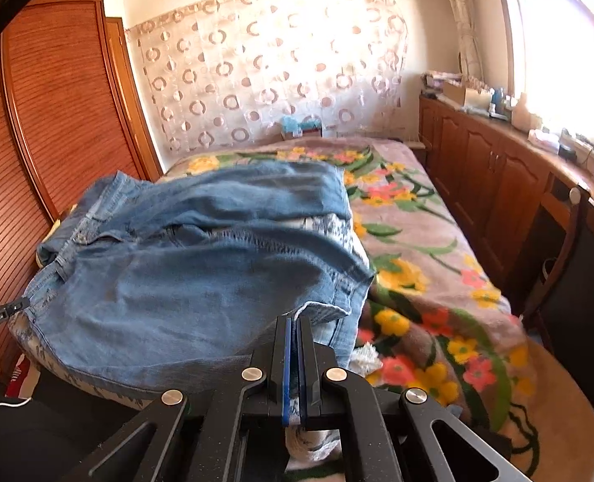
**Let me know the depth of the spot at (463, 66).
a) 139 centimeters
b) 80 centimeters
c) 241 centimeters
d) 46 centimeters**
a)

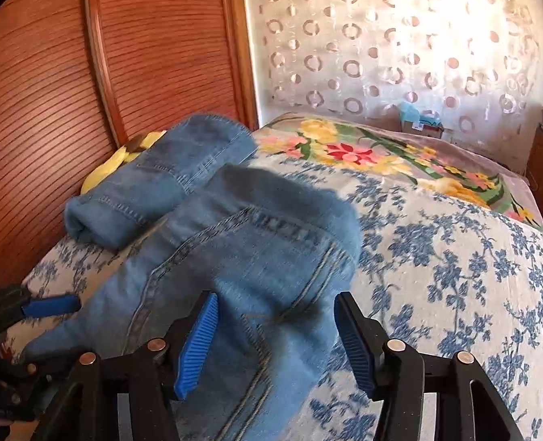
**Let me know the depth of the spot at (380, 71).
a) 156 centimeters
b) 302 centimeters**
a)

